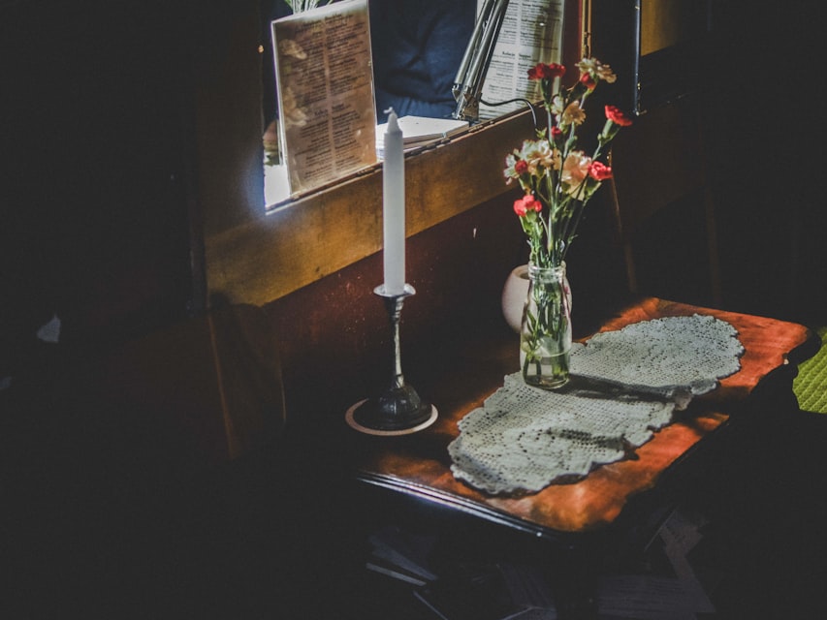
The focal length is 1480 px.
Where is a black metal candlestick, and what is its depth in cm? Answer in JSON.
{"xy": [398, 394], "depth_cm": 168.8}
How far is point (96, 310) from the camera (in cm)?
145.3
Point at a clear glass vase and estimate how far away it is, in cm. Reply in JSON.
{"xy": [546, 328], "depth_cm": 175.1}
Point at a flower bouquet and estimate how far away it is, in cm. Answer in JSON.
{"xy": [557, 209], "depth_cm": 174.0}
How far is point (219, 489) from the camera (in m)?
1.625
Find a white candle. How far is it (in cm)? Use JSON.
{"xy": [394, 206], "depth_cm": 160.1}
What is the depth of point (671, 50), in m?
2.373
